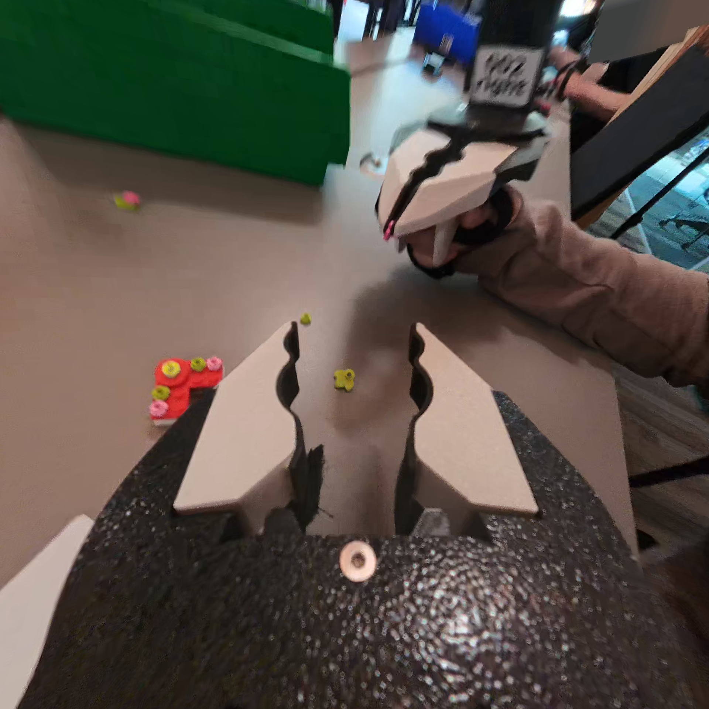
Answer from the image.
The camera sees the flower near (127, 199) at a depth of 9 inches.
For the smaller lime stud near (305, 318) versus the red L-shaped assembly near (180, 387), the deeper object is the smaller lime stud.
Looking at the grey table near (115, 288) and the surface at (203, 510), the one further back is the grey table near (115, 288).
Depth comparison of the surface at (43, 587) and the surface at (227, 388): the farther is the surface at (43, 587).
The red L-shaped assembly near (180, 387) and the smaller lime stud near (305, 318) sit about 4 inches from each other.
The estimated depth of the surface at (213, 377) from the camera is 6 inches.
The estimated distance from the surface at (203, 510) to the grey table near (115, 288) is 8 inches.
